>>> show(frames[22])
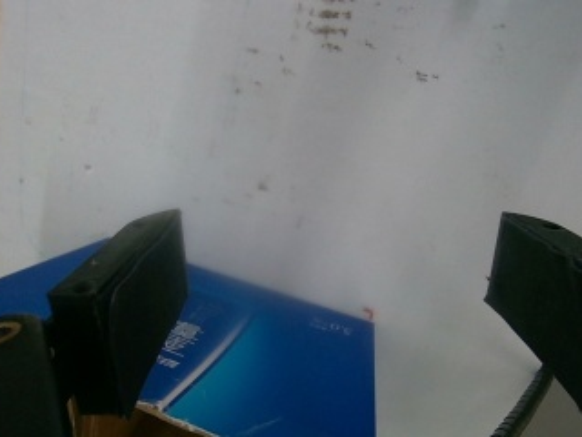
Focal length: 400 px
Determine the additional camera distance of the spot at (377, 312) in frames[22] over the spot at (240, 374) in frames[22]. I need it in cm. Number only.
10.0
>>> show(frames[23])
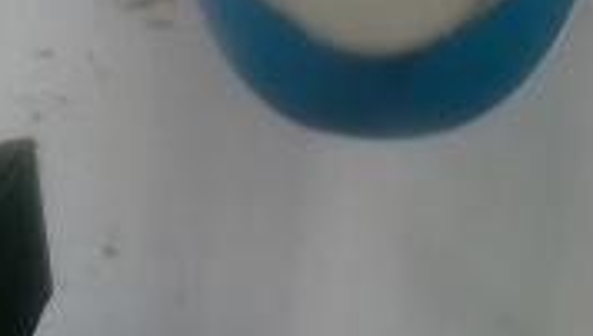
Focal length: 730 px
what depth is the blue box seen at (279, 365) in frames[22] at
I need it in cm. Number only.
24.2
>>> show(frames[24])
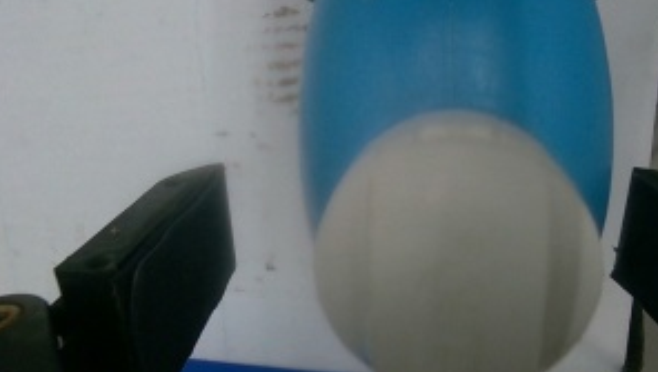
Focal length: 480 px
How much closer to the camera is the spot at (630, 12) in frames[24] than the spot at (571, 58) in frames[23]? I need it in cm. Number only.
4.9
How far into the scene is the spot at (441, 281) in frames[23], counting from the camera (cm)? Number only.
34.9
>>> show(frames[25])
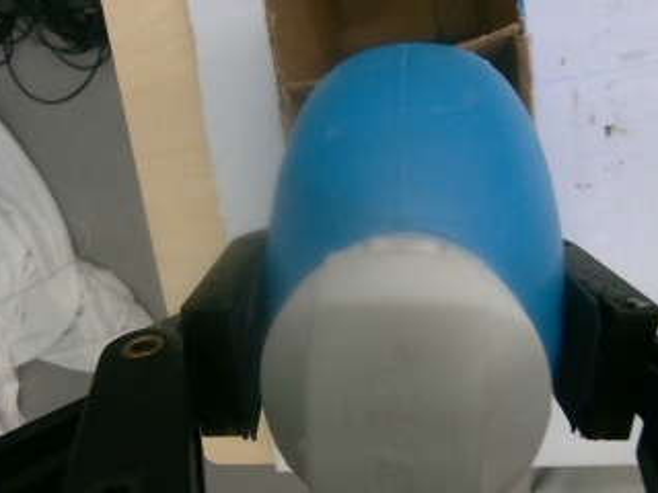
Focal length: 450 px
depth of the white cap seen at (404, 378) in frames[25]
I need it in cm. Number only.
5.9
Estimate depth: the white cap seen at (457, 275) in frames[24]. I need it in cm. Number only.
4.2
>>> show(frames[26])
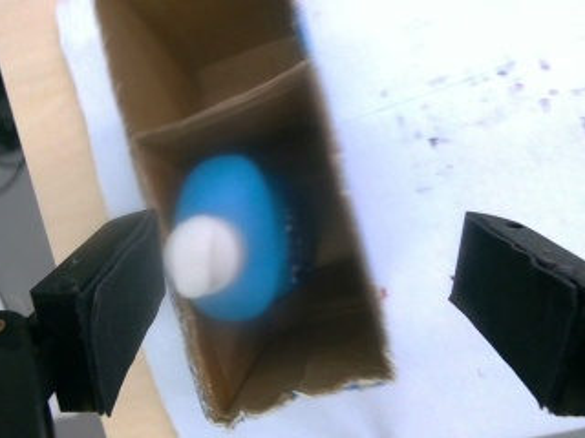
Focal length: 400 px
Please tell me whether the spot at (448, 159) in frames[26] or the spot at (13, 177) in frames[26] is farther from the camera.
spot at (13, 177) in frames[26]
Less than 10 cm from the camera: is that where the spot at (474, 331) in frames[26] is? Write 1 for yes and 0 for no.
0
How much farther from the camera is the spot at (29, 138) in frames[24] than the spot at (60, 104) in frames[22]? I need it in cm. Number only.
5.2
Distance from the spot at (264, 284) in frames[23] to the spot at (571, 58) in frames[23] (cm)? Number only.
17.6
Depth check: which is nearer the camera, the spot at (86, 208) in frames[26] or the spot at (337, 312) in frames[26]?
spot at (337, 312) in frames[26]
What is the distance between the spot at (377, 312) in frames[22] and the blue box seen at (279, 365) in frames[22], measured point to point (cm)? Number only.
11.5
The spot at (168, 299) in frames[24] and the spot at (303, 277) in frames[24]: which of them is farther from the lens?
spot at (303, 277) in frames[24]
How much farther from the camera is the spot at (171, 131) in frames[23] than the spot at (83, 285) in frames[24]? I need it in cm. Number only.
26.6
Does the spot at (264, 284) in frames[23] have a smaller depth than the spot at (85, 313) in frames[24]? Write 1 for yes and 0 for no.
0
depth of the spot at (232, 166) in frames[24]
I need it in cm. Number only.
35.3
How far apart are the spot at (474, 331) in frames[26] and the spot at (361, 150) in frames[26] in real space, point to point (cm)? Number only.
17.7
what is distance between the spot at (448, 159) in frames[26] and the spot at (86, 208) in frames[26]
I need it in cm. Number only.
34.7
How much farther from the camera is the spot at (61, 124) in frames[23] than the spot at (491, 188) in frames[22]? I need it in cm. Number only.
6.2
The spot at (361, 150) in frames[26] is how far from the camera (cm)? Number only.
34.3
